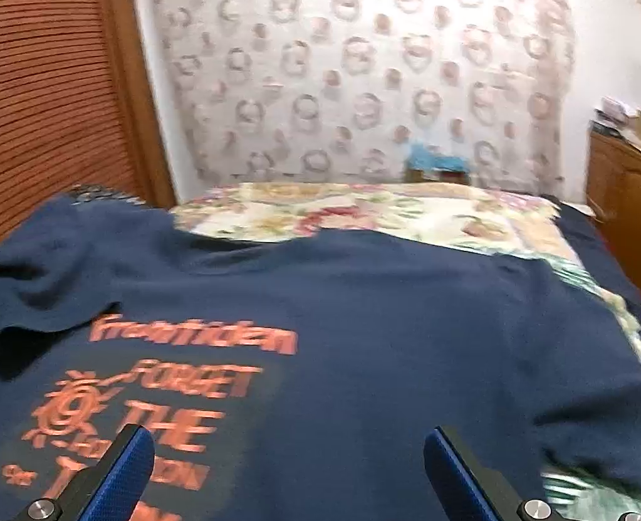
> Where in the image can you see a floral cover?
<354, 212>
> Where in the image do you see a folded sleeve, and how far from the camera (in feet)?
<41, 281>, 1.3 feet
